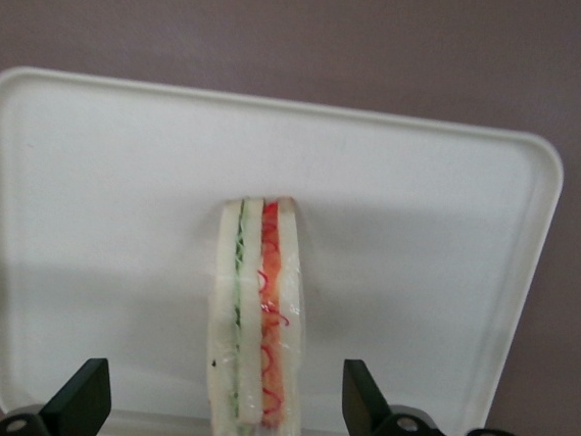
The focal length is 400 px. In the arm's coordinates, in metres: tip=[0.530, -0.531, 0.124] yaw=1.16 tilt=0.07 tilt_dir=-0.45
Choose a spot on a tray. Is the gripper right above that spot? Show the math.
Tray: pixel (109, 176)
Where the gripper would land: (236, 311)
Gap right in the picture ≈ -0.088 m
Gap up in the picture ≈ 0.069 m
Picture right, in the arm's axes = (cos(yaw), sin(yaw)) = (cos(1.16), sin(1.16)) = (0.399, 0.917)
Picture up, in the arm's axes = (-sin(yaw), cos(yaw)) = (-0.917, 0.399)
Move = gap right × picture right + gap up × picture up = -0.088 × (0.399, 0.917) + 0.069 × (-0.917, 0.399) = (-0.098, -0.053) m
New position = tip + move = (0.530, -0.531) + (-0.098, -0.053) = (0.432, -0.584) m
Distance to move = √((-0.098)² + (-0.053)²) = 0.111 m
Lined up (within 0.02 m)? 0.111 ≥ 0.02, so no
